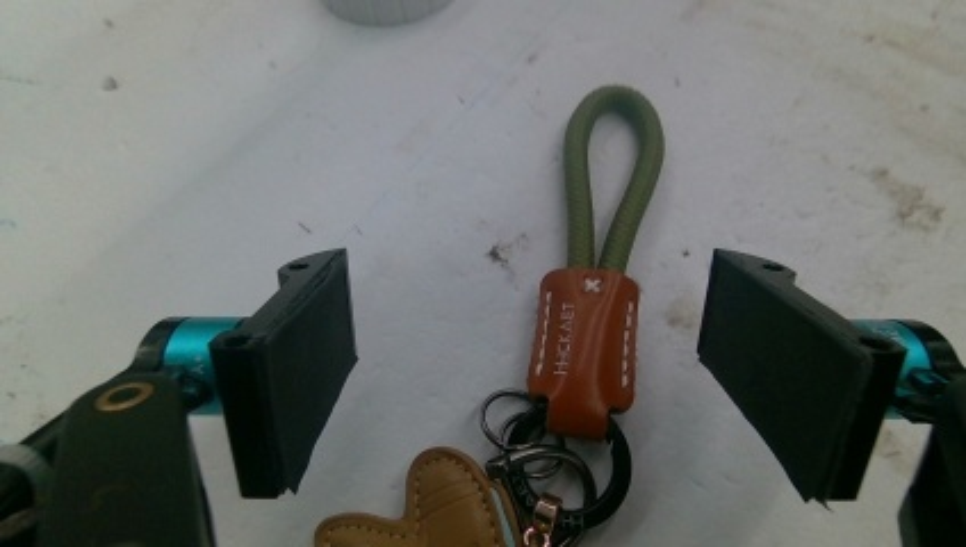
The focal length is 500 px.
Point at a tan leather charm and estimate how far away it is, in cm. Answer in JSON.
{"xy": [584, 340], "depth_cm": 11.4}
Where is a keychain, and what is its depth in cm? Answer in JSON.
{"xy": [475, 507], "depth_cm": 10.3}
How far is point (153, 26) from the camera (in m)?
0.187
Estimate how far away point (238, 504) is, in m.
0.115
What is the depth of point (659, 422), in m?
0.118
